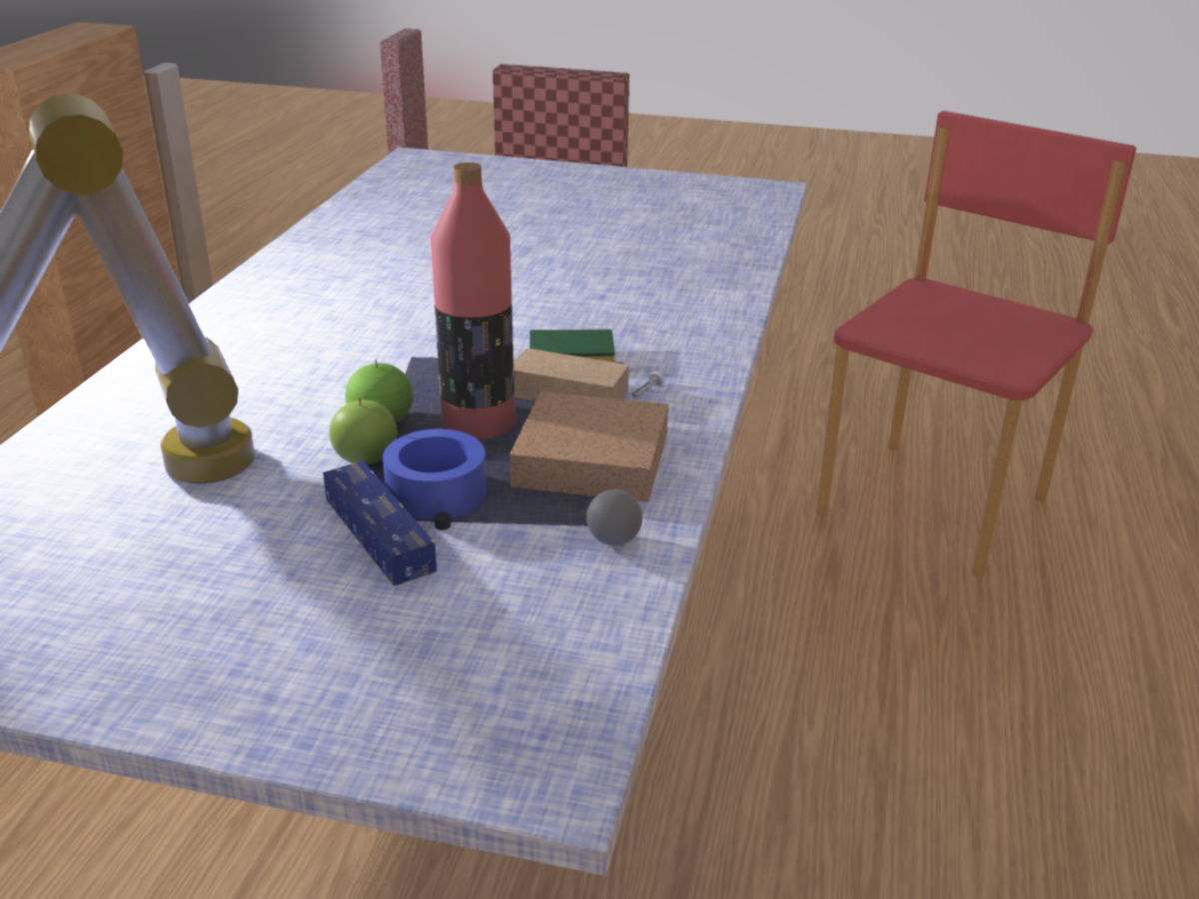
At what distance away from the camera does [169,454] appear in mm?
1309

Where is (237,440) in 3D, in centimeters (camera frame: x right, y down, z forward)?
(-40.0, -1.0, 133.3)

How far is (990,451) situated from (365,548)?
2218mm

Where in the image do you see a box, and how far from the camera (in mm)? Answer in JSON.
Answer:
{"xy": [568, 376], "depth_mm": 1466}

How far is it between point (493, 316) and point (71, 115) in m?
0.46

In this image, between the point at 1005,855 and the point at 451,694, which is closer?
the point at 451,694

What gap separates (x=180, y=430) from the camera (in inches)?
51.65

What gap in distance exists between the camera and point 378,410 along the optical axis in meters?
1.33

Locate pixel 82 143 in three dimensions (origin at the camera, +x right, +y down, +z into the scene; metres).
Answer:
(-0.475, -0.281, 1.108)

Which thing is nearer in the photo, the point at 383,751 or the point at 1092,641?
the point at 383,751

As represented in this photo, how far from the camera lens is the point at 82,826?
1.98 meters

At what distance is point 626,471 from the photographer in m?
1.28

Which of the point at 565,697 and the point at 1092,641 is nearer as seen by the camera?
the point at 565,697

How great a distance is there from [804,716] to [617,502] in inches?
46.14

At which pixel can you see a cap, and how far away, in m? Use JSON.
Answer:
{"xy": [443, 520], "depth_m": 1.242}

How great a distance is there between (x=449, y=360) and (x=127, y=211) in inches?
14.66

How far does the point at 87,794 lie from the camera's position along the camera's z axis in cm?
203.8

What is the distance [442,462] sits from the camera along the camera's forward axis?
133.6cm

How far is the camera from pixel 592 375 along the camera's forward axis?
1.47 meters
